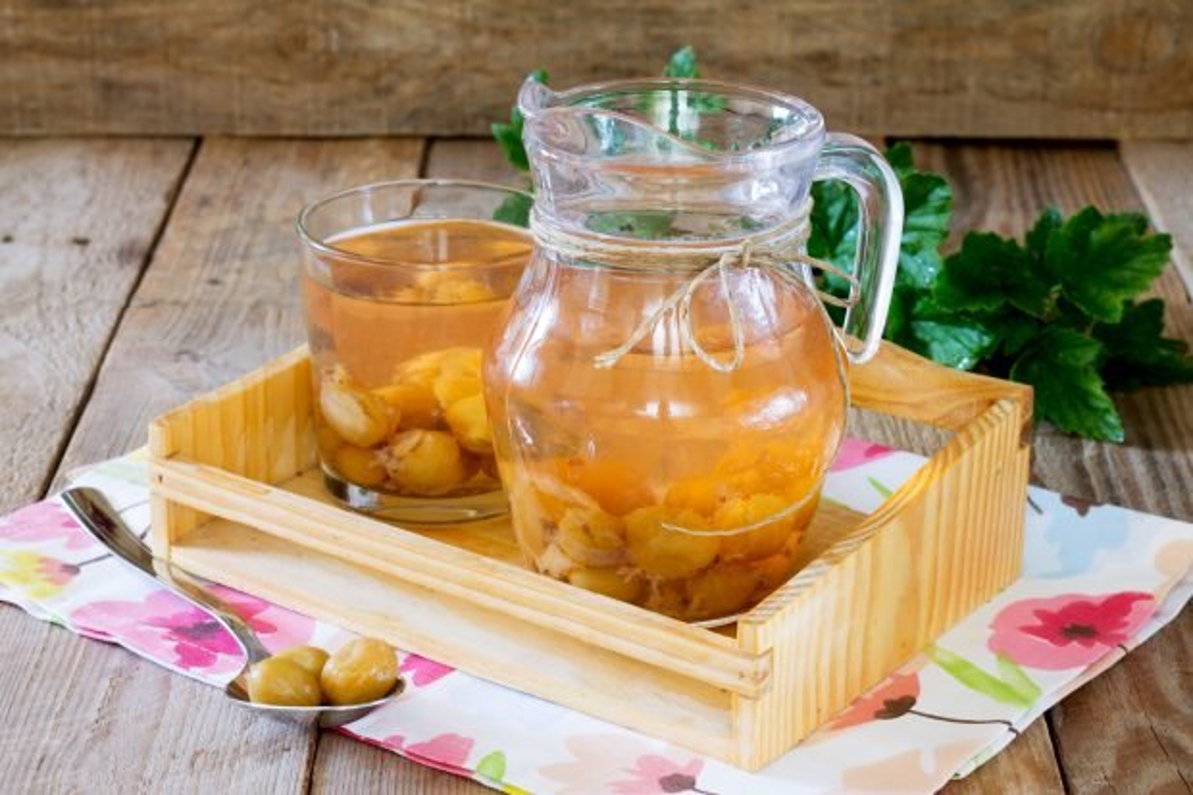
- the wooden tray near (605, 640) overall length: 0.277 m.
- required jaw opening for the glass pitcher near (682, 337): 0.113 m.
- lens-to-wooden tray near (605, 640) distance: 0.949 m.
- length estimate for the glass pitcher near (682, 337): 0.166 m.
- the wooden tray near (605, 640) / the glass tumbler near (410, 341) distance: 0.155 m.
- the glass pitcher near (682, 337) to the metal spoon near (204, 601) straight line: 0.195 m.
